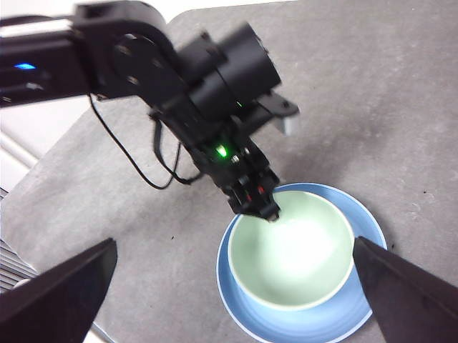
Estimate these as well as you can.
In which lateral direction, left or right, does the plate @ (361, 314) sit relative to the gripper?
Pretty sure it's right.
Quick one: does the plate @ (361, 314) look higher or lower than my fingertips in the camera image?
The plate @ (361, 314) is lower in the camera image.
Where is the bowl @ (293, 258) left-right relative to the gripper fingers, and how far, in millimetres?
Something like 73 millimetres right.
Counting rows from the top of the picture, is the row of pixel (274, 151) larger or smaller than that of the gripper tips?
The row number is smaller for pixel (274, 151).
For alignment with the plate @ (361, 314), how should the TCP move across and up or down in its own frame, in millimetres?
It's 128 millimetres right and 183 millimetres down.
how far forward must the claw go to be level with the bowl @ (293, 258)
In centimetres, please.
Approx. 22.9 centimetres.
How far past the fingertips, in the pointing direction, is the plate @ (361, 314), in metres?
I'd say 0.148 metres.
